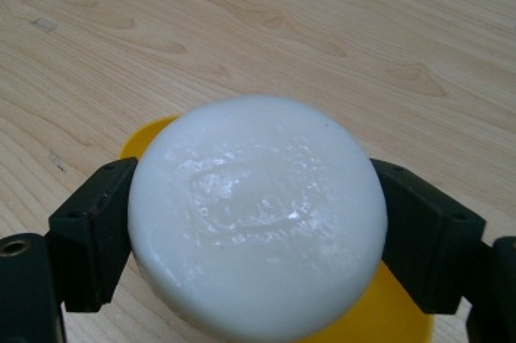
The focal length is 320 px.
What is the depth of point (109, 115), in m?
0.21
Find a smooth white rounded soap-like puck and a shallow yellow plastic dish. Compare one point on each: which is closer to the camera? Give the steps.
Smooth white rounded soap-like puck: pixel (258, 213), depth ≈ 7.1 cm
Shallow yellow plastic dish: pixel (386, 318), depth ≈ 9.6 cm
Compare the depths: 7.1 < 9.6
Closer to the camera: smooth white rounded soap-like puck
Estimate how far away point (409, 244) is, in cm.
7.7
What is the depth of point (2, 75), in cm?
22.6
